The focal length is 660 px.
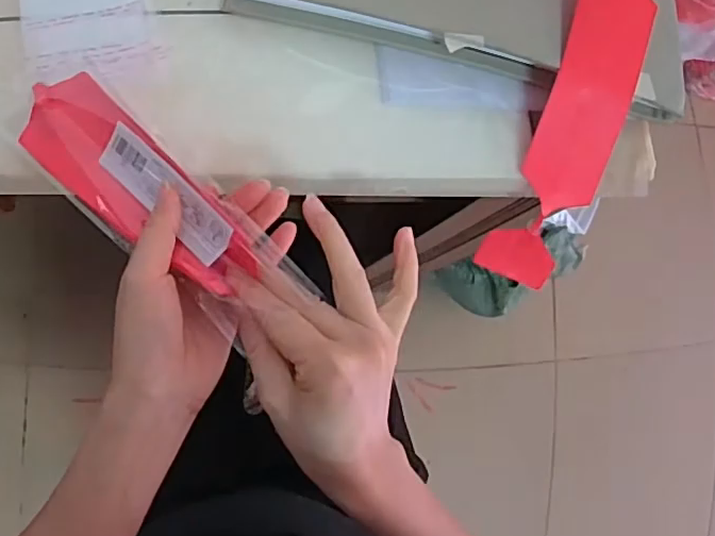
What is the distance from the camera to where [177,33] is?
389 millimetres

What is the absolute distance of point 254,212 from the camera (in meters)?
0.35

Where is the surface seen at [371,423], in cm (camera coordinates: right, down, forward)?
(1.1, 7.9, 33.5)

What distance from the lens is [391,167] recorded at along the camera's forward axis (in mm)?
417

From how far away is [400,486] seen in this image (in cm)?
35.1

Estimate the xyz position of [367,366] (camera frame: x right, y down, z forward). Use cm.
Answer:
(0.6, 4.8, 32.0)

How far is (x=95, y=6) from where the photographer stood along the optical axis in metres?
0.38

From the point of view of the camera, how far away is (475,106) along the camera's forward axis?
0.44m

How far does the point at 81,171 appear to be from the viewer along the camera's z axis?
34.7 cm

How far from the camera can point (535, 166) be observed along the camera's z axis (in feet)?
1.42

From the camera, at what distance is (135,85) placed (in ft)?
1.25

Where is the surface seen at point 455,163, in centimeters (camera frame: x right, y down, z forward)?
(6.7, -6.6, 42.8)
